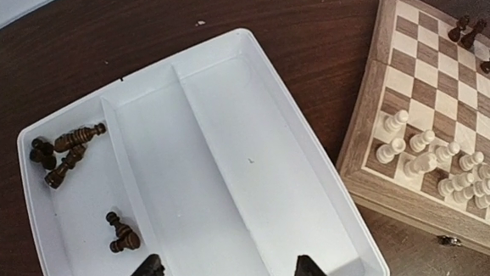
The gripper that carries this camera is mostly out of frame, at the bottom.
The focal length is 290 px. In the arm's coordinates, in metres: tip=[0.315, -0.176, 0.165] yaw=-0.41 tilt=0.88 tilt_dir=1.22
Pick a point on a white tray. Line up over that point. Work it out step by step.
White tray: at (210, 160)
Going straight down, the gripper lands at: (241, 258)
Error right in the picture ≈ -0.027 m
Error up in the picture ≈ 0.091 m
Picture right, in the arm's axes = (cos(yaw), sin(yaw)) = (cos(-0.41), sin(-0.41)) = (0.917, -0.399)
Picture up, in the arm's axes = (-sin(yaw), cos(yaw)) = (0.399, 0.917)
Move = error right · picture right + error up · picture up = -0.027 · (0.917, -0.399) + 0.091 · (0.399, 0.917) = (0.012, 0.094) m
Target = tip + move = (0.315, -0.176) + (0.012, 0.094) = (0.327, -0.082) m
Distance to move = √(0.012² + 0.094²) = 0.095 m
Lined up to begin with (within 0.02 m)? 0.095 ≥ 0.02, so no
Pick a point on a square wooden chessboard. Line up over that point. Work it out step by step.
Square wooden chessboard: at (420, 74)
Going straight down, the gripper lands at: (241, 258)
Error right in the picture ≈ 0.203 m
Error up in the picture ≈ 0.168 m
Picture right, in the arm's axes = (cos(yaw), sin(yaw)) = (cos(-0.41), sin(-0.41)) = (0.917, -0.399)
Picture up, in the arm's axes = (-sin(yaw), cos(yaw)) = (0.399, 0.917)
Move = error right · picture right + error up · picture up = 0.203 · (0.917, -0.399) + 0.168 · (0.399, 0.917) = (0.253, 0.073) m
Target = tip + move = (0.315, -0.176) + (0.253, 0.073) = (0.568, -0.103) m
Distance to move = √(0.253² + 0.073²) = 0.263 m
Lined up to begin with (within 0.02 m)? 0.263 ≥ 0.02, so no
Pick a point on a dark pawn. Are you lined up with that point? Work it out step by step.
Dark pawn: at (454, 32)
Going straight down, the gripper lands at: (241, 258)
Error right in the picture ≈ 0.278 m
Error up in the picture ≈ 0.224 m
Picture right, in the arm's axes = (cos(yaw), sin(yaw)) = (cos(-0.41), sin(-0.41)) = (0.917, -0.399)
Picture up, in the arm's axes = (-sin(yaw), cos(yaw)) = (0.399, 0.917)
Move = error right · picture right + error up · picture up = 0.278 · (0.917, -0.399) + 0.224 · (0.399, 0.917) = (0.344, 0.094) m
Target = tip + move = (0.315, -0.176) + (0.344, 0.094) = (0.659, -0.082) m
Distance to move = √(0.344² + 0.094²) = 0.357 m
Lined up (within 0.02 m)? 0.357 ≥ 0.02, so no
